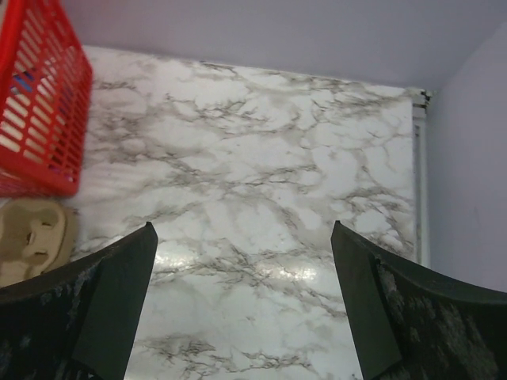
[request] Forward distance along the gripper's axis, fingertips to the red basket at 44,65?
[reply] 319 millimetres.
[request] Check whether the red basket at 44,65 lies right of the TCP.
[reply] Nope.
